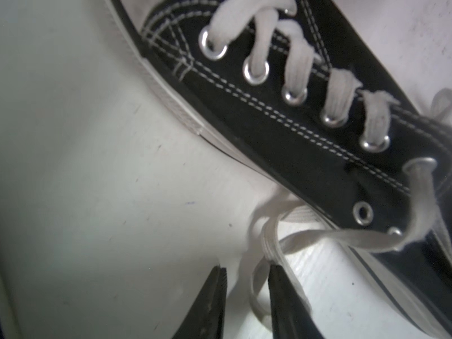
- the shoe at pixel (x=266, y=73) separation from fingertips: 87mm.
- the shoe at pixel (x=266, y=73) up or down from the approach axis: Up.
